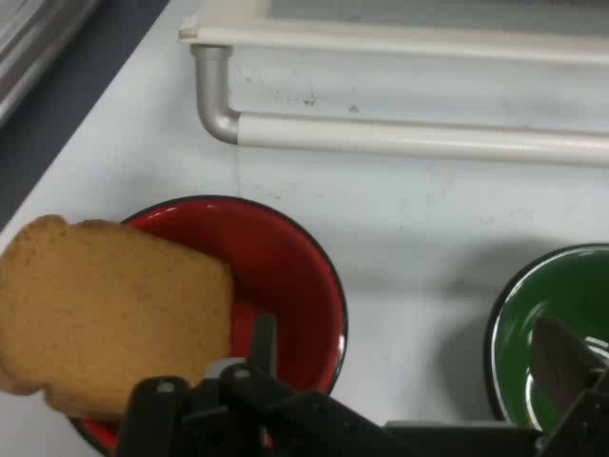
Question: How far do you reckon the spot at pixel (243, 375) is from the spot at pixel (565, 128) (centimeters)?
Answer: approx. 42.7 cm

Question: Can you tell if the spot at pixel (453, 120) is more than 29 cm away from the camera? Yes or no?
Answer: yes

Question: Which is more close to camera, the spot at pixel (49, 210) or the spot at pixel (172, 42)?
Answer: the spot at pixel (49, 210)

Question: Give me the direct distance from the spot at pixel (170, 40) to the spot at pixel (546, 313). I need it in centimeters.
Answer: approx. 36.5 cm

